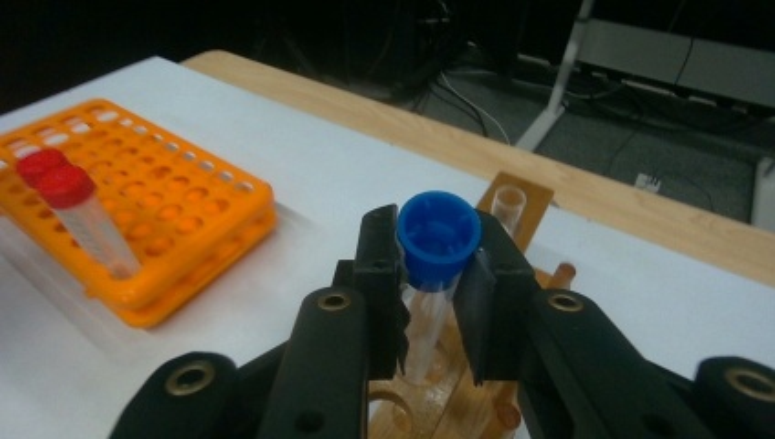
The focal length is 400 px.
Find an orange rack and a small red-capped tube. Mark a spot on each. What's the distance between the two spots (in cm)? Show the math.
Orange rack: pixel (189, 207), depth: about 27.6 cm
Small red-capped tube: pixel (66, 187), depth: about 18.1 cm
Difference in the image plane: about 1.1 cm
Depth difference = 27.6 - 18.1 = 9.5 cm
Straight-line distance = sqrt(difference in the image plane^2 + depth difference^2) = sqrt(1.1^2 + 9.5^2) = 9.6 cm
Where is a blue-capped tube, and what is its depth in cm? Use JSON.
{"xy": [439, 225], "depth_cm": 8.3}
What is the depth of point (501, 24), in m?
1.61
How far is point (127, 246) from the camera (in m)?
0.23
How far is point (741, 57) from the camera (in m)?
1.22
